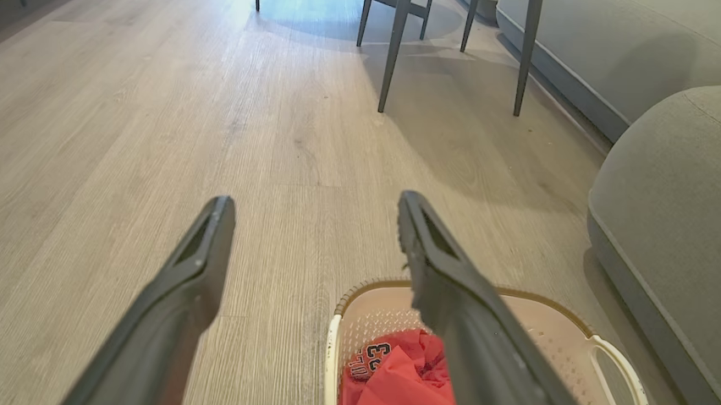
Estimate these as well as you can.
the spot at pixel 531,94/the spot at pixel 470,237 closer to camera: the spot at pixel 470,237
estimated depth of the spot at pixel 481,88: 1280 mm
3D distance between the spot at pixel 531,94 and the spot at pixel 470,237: 708 mm
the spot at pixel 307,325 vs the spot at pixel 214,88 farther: the spot at pixel 214,88
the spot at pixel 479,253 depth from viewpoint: 768 mm
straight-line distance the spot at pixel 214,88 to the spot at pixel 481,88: 811 mm
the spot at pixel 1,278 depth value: 619 mm
